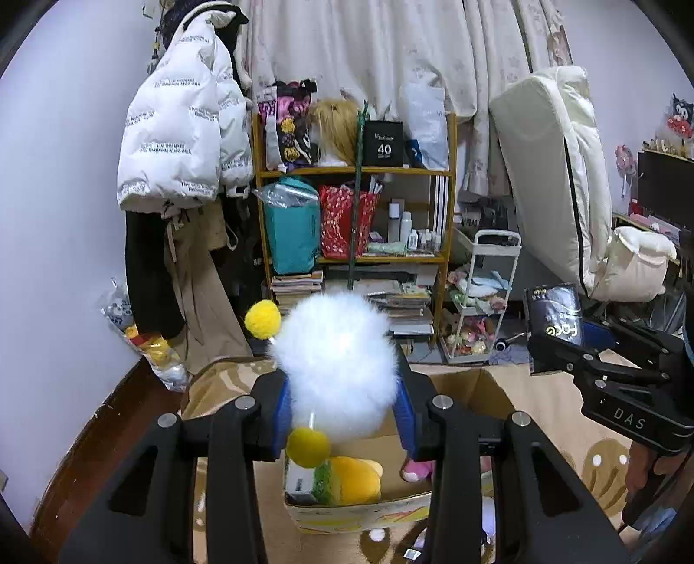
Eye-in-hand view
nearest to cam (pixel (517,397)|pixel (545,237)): pixel (517,397)
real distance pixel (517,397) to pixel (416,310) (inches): 28.8
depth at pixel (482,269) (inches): 40.0
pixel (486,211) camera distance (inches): 30.2
